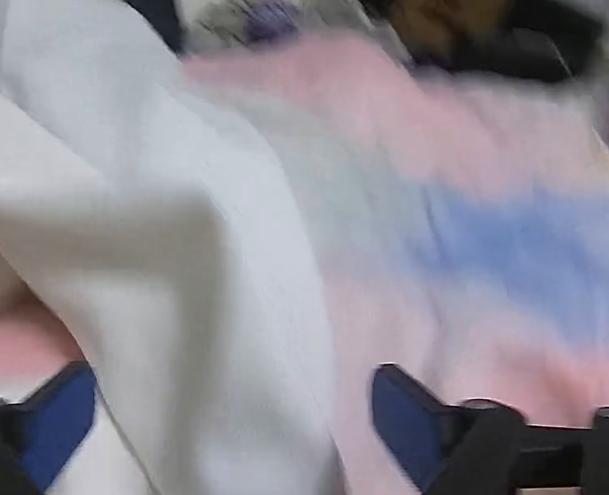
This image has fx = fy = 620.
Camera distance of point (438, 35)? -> ~1.787 m
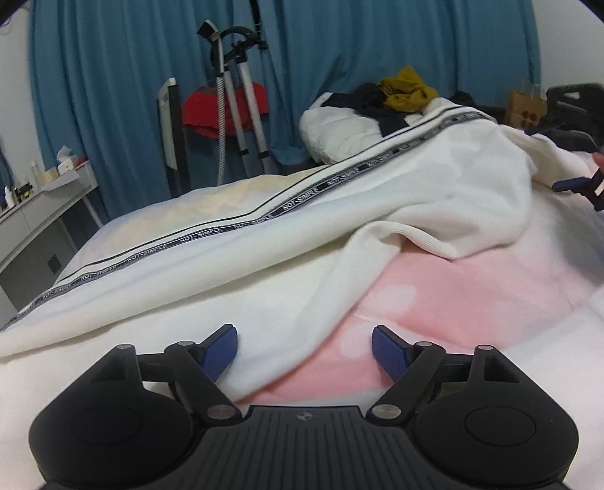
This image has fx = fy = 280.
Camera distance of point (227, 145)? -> ~1.293 m
